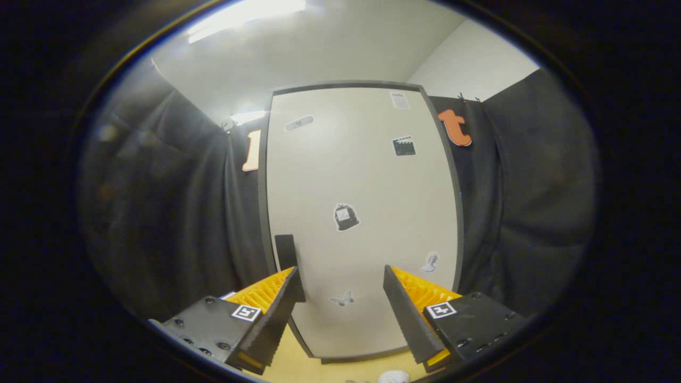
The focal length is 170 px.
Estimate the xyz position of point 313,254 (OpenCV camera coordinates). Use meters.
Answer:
(-0.043, 0.087, 0.225)

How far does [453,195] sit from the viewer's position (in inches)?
9.67

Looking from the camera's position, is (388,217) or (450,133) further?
(450,133)

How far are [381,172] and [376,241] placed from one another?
4.45 inches

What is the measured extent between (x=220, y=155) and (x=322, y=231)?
1000 mm

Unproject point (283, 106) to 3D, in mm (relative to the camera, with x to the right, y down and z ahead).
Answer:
(-106, -180, 247)

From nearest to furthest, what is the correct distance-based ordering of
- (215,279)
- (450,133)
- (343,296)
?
1. (343,296)
2. (215,279)
3. (450,133)

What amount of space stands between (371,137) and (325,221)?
0.156 meters

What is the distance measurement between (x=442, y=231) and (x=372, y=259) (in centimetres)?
12.1

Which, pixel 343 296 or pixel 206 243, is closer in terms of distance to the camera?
pixel 343 296

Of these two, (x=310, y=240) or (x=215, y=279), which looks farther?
(x=215, y=279)

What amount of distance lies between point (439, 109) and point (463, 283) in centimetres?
117.4

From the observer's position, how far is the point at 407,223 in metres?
0.237

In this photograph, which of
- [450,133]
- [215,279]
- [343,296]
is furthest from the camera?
[450,133]

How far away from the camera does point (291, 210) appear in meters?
0.228

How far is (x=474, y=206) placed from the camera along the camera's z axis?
0.731 m

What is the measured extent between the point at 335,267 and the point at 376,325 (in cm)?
15.7

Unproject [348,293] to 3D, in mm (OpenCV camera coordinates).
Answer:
(5, 161, 222)

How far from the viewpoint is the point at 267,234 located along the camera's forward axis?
0.221 m

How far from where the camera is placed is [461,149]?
73.5 cm

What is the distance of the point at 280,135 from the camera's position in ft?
0.786

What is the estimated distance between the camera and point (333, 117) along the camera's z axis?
0.818 ft

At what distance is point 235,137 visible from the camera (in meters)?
0.925
